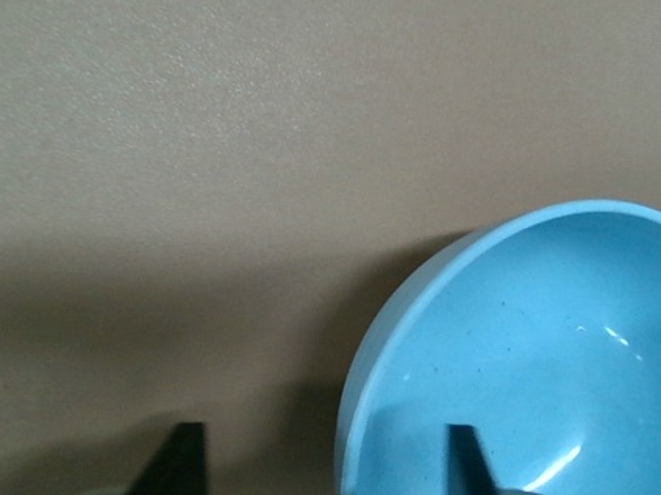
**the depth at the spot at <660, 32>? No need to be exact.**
22 centimeters

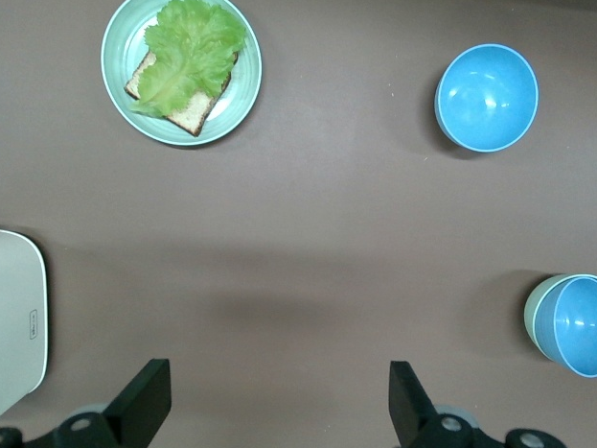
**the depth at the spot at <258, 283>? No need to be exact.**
54 centimeters

